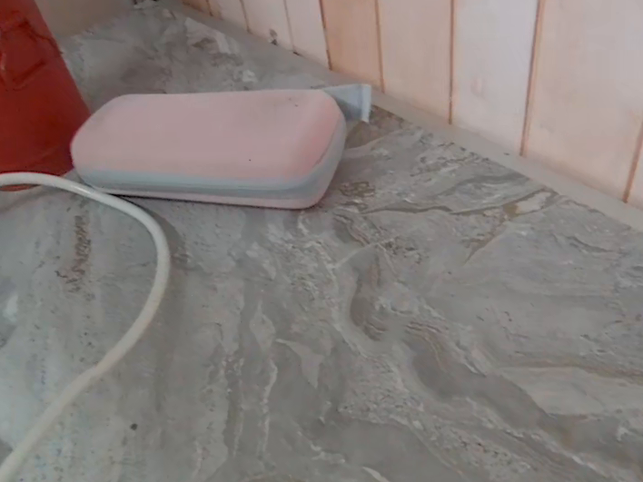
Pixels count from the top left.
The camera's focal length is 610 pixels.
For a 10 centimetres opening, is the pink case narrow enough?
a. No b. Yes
b. Yes
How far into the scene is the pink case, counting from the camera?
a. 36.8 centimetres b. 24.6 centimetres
a. 36.8 centimetres
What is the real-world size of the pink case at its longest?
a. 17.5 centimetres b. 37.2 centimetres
a. 17.5 centimetres
